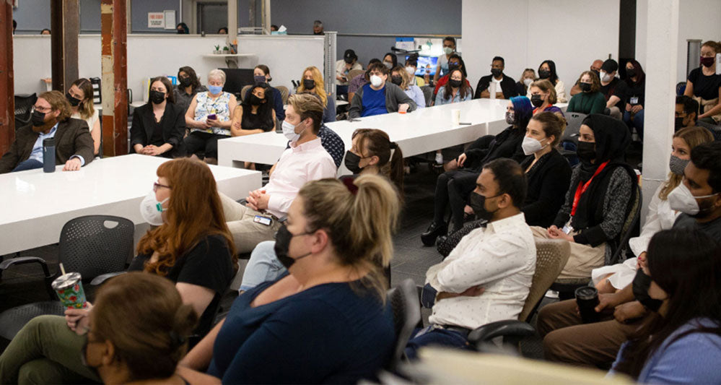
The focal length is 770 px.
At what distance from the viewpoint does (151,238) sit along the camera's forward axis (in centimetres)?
311

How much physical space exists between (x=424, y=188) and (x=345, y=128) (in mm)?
1590

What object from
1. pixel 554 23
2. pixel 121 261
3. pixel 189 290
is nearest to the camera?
pixel 189 290

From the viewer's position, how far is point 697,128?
4.04 metres

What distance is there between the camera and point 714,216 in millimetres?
3332

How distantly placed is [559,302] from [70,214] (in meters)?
2.49

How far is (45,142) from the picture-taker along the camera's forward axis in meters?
4.97

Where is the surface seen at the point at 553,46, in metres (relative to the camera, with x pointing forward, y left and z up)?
(11.91, -2.98, 2.25)

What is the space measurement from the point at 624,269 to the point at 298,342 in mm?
2026

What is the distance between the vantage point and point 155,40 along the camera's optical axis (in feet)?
39.3

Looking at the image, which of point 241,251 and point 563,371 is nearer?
point 563,371

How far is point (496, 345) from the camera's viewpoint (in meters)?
2.86

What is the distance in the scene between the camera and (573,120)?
291 inches

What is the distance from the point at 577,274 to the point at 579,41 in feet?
27.9

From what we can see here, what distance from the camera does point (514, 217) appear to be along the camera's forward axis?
3.21 m

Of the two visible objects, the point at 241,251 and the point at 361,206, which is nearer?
the point at 361,206

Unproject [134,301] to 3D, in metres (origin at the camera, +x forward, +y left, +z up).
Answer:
(1.89, 0.55, -0.27)

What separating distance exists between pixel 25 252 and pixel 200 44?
7.71 meters

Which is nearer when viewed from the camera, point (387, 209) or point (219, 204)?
point (387, 209)

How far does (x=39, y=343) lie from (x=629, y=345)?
1.99 m

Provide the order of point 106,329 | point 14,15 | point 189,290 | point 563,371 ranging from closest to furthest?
1. point 563,371
2. point 106,329
3. point 189,290
4. point 14,15

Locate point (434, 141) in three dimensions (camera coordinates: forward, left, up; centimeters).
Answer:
(663, -64, 43)

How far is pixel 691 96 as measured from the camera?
8.78 m
